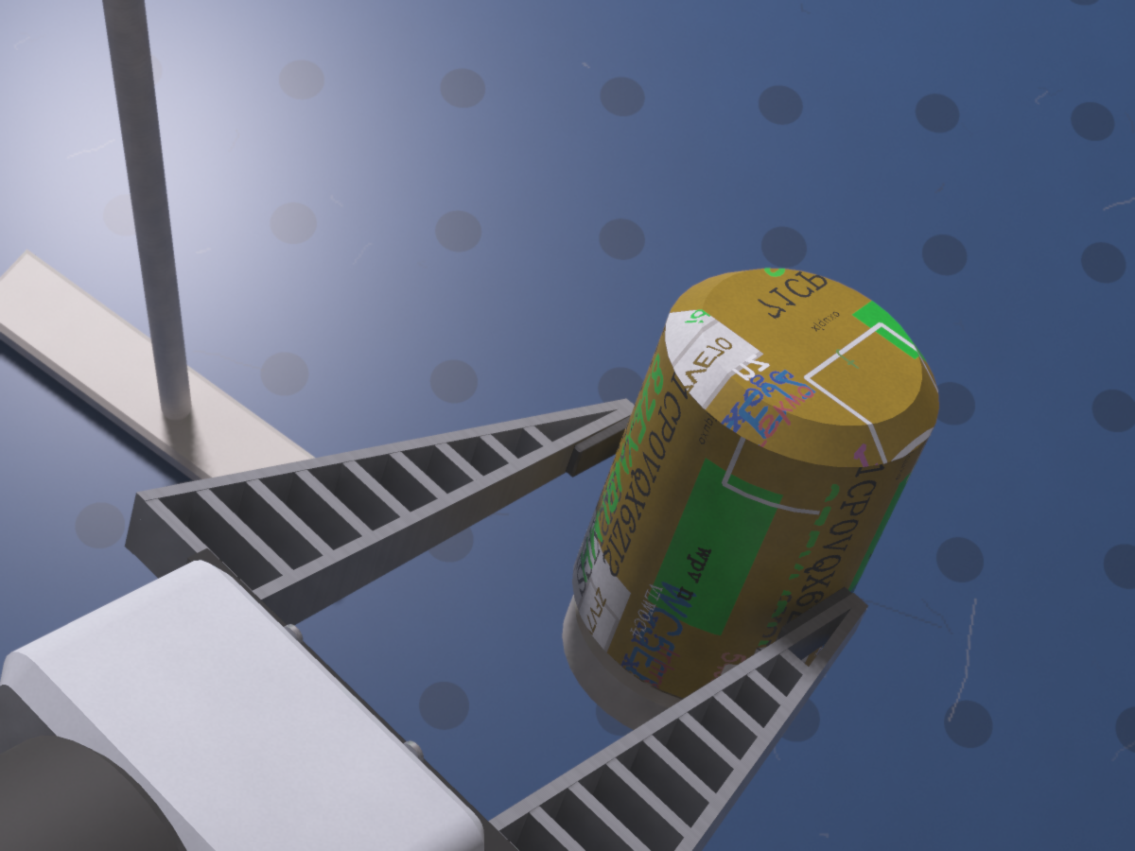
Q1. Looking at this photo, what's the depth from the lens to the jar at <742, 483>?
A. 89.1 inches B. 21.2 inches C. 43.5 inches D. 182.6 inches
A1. B. 21.2 inches

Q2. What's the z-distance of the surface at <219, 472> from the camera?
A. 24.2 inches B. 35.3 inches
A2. B. 35.3 inches

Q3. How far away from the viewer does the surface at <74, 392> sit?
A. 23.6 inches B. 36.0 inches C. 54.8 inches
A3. B. 36.0 inches

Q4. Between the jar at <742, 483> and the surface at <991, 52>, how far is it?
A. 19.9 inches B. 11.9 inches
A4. A. 19.9 inches

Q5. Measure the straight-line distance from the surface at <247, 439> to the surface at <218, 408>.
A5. 0.6 inches

